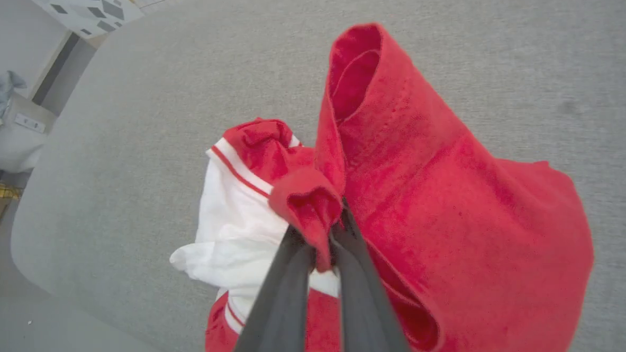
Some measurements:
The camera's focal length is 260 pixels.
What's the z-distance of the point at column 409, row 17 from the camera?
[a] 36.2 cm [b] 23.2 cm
b
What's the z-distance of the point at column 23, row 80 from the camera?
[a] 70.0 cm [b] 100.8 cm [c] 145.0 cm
c
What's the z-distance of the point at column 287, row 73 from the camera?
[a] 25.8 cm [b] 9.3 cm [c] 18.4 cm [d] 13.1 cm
a
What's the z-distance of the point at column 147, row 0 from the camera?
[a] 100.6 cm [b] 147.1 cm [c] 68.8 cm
a
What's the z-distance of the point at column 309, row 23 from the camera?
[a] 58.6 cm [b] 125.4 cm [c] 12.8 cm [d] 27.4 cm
d
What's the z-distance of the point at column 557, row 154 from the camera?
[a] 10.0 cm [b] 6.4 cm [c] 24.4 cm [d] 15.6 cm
d
